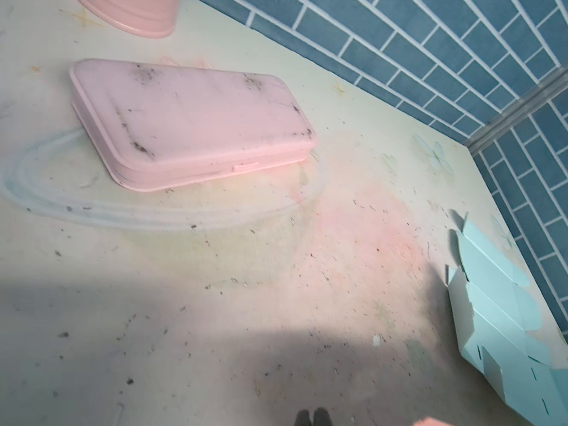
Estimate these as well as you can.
- hey, in this photo is the pink pencil case near (180, 126) on the left or right side of the light blue box cut-out?
- left
- Ignoring left and right, is the light blue box cut-out up or down from the pink pencil case near (180, 126) in the picture?
- down
- Against the light blue box cut-out as a reference, what is the depth of the pink pencil case near (180, 126) relative to the camera? Answer farther or closer.
- closer
